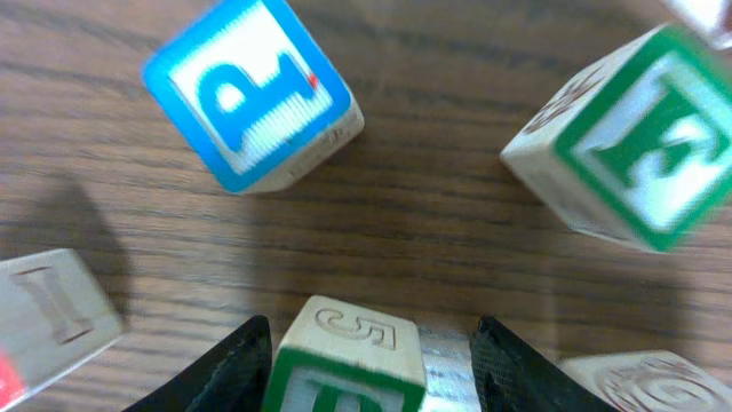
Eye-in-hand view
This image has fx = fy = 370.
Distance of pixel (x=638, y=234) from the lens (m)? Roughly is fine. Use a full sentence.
The z-distance from the camera to pixel (x=638, y=234) is 0.07m.

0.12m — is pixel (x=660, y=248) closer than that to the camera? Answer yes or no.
Yes.

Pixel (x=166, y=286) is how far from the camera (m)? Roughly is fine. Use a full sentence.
Pixel (x=166, y=286) has a depth from the camera of 0.10m.

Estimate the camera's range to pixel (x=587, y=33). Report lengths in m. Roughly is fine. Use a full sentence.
In camera coordinates, pixel (x=587, y=33) has a depth of 0.09m.

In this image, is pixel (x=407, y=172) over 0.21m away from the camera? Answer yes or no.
No.

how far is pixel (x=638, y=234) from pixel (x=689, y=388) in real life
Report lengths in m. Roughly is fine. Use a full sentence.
The distance from pixel (x=689, y=388) to pixel (x=638, y=234) is 0.04m.

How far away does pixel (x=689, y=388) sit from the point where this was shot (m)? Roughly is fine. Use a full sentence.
From the viewpoint of this photo, pixel (x=689, y=388) is 0.08m away.

